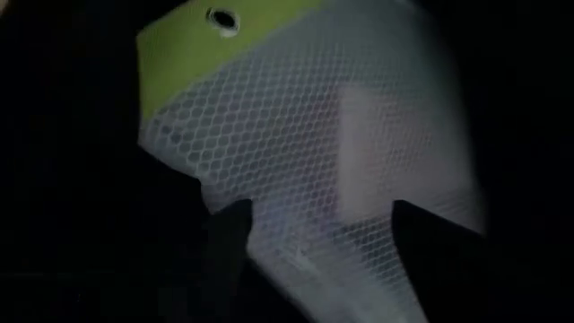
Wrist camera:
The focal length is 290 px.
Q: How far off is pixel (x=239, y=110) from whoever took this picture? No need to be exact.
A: 13 centimetres.
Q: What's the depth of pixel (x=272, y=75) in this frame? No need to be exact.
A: 13 centimetres.
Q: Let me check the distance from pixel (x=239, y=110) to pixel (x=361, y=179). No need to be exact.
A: 7 centimetres.
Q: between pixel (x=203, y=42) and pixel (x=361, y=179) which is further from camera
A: Pixel (x=361, y=179).
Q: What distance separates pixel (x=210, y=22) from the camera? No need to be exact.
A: 13 centimetres.
